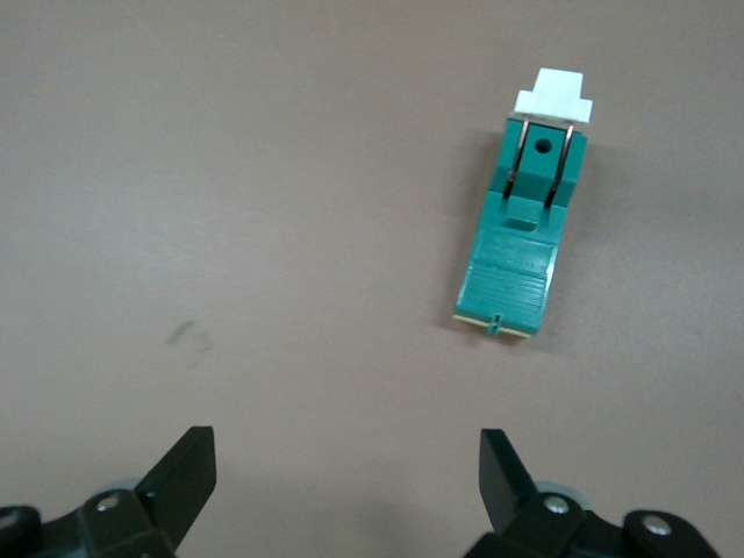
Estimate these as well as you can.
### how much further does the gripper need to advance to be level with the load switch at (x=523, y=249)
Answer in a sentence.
The gripper's remaining advance to be level with the load switch at (x=523, y=249) is 0.077 m.

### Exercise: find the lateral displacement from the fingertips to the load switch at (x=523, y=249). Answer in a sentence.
The horizontal offset in the image from the tool tip to the load switch at (x=523, y=249) is 0.087 m right.

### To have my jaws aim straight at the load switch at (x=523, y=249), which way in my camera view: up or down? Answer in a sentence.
For pointing at the load switch at (x=523, y=249), the required shift in the wrist image is up.

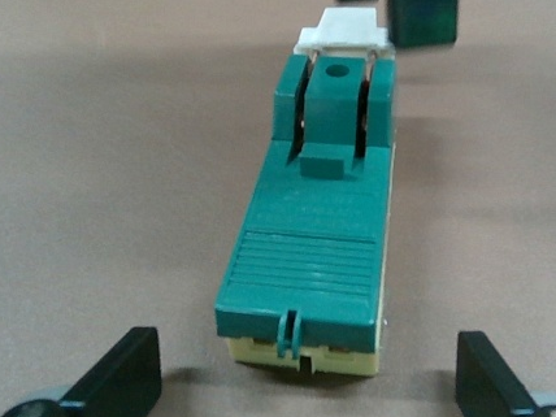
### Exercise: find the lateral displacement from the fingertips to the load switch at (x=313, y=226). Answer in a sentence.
The horizontal offset in the image from the tool tip to the load switch at (x=313, y=226) is 0.002 m right.

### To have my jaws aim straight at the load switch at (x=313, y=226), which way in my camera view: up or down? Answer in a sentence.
For pointing at the load switch at (x=313, y=226), the required shift in the wrist image is up.

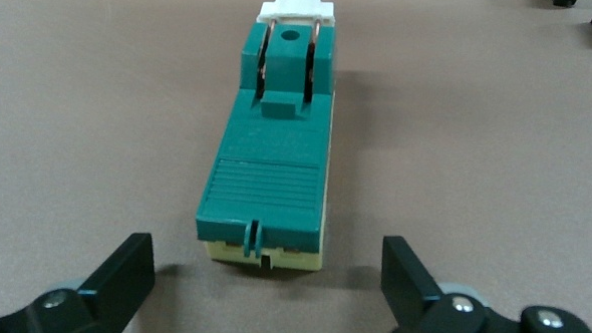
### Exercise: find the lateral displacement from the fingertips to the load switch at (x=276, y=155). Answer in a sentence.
The horizontal offset in the image from the tool tip to the load switch at (x=276, y=155) is 0.003 m right.

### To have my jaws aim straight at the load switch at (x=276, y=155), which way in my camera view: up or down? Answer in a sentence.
For pointing at the load switch at (x=276, y=155), the required shift in the wrist image is up.

